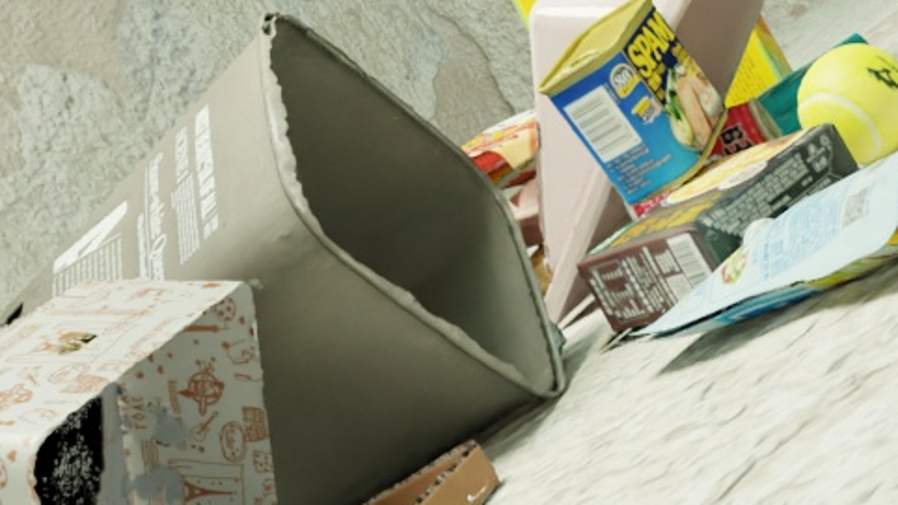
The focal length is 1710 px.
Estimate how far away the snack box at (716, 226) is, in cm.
86.7
